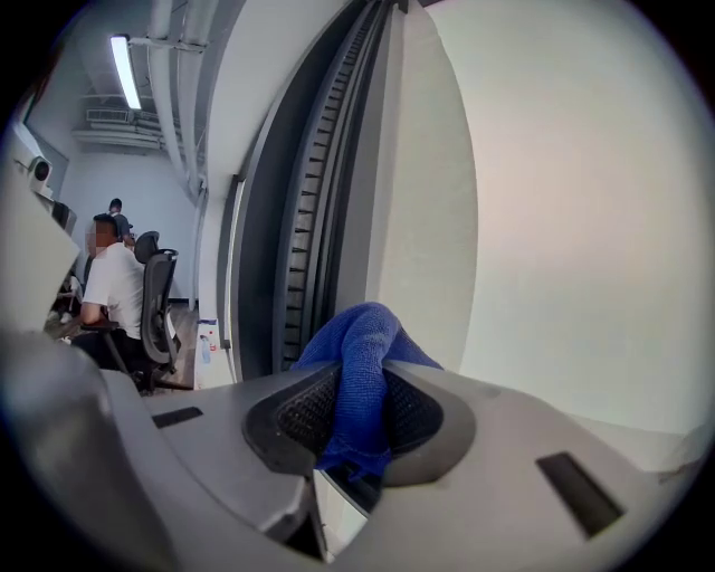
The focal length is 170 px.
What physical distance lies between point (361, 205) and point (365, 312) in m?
0.087

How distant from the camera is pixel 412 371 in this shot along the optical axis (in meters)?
0.082

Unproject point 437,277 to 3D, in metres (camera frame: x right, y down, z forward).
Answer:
(0.060, -0.003, 0.125)

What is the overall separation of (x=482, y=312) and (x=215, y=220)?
2.866 metres

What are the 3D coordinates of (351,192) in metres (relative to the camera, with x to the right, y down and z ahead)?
(-0.007, -0.070, 0.123)

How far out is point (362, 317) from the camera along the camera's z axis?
0.348ft

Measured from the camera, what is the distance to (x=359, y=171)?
0.125m

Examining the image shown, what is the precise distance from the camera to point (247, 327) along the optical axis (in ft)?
0.408

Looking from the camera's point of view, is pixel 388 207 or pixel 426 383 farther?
pixel 388 207

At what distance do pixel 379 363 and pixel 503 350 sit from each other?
8.6cm

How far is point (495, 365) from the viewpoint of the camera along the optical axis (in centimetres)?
9.2

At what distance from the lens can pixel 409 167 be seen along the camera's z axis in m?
0.141

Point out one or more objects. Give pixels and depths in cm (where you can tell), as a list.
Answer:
- blue cloth (360, 358): 9.1 cm
- seated person (113, 292)

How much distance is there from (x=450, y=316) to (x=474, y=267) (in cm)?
4.0

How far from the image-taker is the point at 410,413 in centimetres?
6.7

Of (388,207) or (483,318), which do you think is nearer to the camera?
(483,318)

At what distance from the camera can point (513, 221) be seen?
87 mm

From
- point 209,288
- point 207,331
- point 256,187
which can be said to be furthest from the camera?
point 209,288
